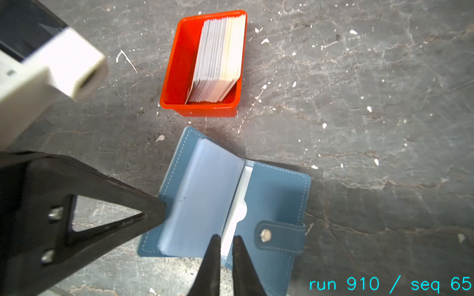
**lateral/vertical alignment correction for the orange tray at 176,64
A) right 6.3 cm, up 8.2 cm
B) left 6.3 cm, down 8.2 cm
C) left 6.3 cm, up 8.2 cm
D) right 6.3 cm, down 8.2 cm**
C) left 6.3 cm, up 8.2 cm

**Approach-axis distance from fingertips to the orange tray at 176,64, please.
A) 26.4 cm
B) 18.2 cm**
B) 18.2 cm

